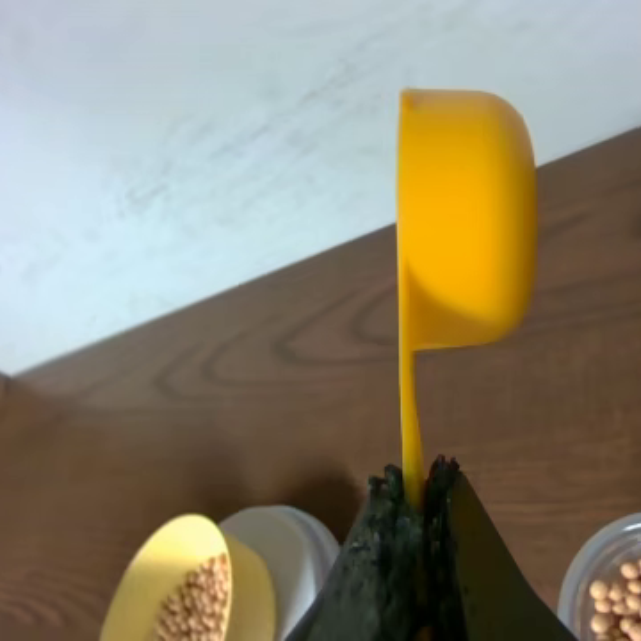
Query: what's the side-to-side gap from the fingers to the bright yellow scoop at column 474, row 223
Result: right 1.4 centimetres
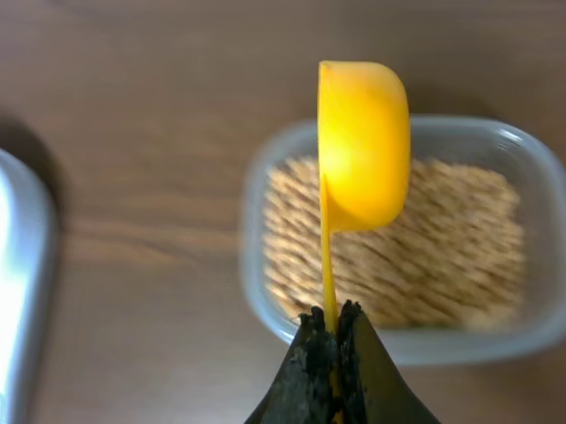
Query: what's the side-to-side gap from the fingers to the yellow scoop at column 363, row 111
Result: right 1.2 centimetres
